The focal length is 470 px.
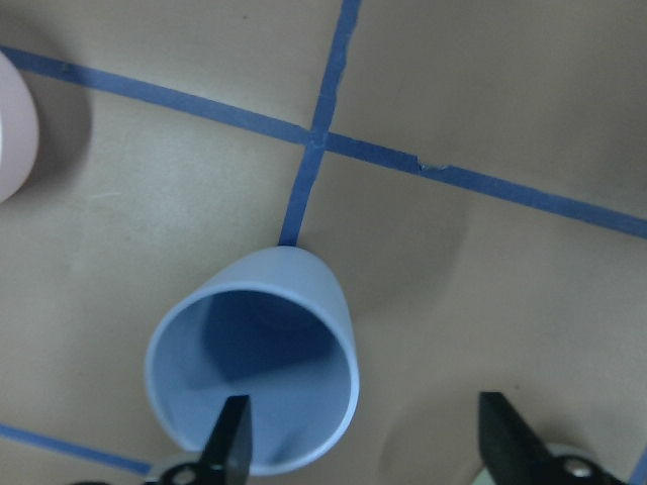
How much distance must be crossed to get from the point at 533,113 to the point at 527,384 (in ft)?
0.53

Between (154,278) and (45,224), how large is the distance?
0.227 ft

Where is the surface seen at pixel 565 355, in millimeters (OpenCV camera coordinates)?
(139, 68, 282)

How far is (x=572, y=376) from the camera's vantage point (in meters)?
0.29

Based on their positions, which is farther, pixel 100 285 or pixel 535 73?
pixel 100 285

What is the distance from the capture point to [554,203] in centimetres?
25.6

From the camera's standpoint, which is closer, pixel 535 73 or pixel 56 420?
pixel 535 73

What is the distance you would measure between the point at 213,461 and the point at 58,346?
0.777ft

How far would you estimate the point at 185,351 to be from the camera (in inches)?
8.13

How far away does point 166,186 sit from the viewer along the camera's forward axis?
26.6 cm

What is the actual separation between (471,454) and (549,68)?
0.774ft

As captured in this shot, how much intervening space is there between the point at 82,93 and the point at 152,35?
0.165 feet

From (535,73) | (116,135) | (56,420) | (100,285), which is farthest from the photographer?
(56,420)

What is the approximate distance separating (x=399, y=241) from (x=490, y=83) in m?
0.10

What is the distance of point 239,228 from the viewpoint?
0.888 feet

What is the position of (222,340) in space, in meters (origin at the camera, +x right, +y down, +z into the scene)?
(-0.055, 0.050, 0.240)

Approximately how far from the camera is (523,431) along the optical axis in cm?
12.2

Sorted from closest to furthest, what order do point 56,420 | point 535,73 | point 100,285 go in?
point 535,73 → point 100,285 → point 56,420

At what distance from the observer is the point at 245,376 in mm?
233

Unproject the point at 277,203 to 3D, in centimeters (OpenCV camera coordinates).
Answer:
(-3.1, -2.1, 26.5)

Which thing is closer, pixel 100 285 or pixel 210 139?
pixel 210 139

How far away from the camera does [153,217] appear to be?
0.892 feet

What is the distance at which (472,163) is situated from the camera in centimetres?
25.3
